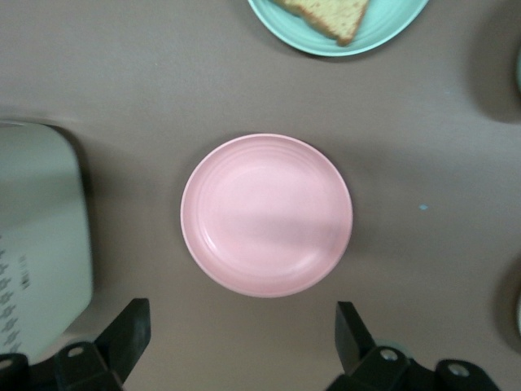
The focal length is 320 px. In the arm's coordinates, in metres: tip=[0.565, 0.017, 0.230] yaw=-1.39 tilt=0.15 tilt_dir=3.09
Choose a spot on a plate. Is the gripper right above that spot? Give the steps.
Plate: at (266, 209)
Going straight down, the gripper lands at: (260, 207)
Gap right in the image ≈ 0.007 m
Gap up in the image ≈ -0.003 m
Image right, in the arm's axes = (cos(yaw), sin(yaw)) = (cos(-1.39), sin(-1.39)) = (0.180, -0.984)
Image up, in the arm's axes = (-sin(yaw), cos(yaw)) = (0.984, 0.180)
Move = gap right × image right + gap up × image up = 0.007 × (0.180, -0.984) + (-0.003) × (0.984, 0.180) = (-0.002, -0.007) m
New position = tip + move = (0.565, 0.017) + (-0.002, -0.007) = (0.563, 0.010) m
Length of the move = √((-0.002)² + (-0.007)²) = 0.007 m
Lined up (within 0.02 m)? 0.007 < 0.02, so yes
